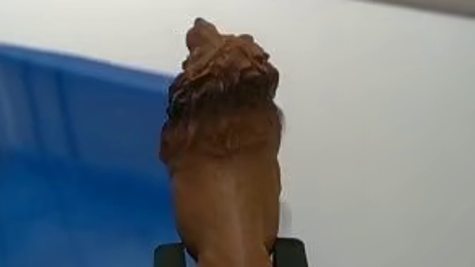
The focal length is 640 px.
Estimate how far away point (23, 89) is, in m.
0.362
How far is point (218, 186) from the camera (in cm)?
16.3
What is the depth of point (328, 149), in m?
0.395
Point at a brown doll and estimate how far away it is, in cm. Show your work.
Pixel: (222, 180)
Edges: (174, 204), (280, 206)
Size in pixels = sqrt((280 - 174)^2 + (206 - 204)^2) = 106 px
Actual size ≈ 2.7 cm
Depth = focal length * actual size / size in pixels = 640 * 2.7 / 106 = 16.3 cm
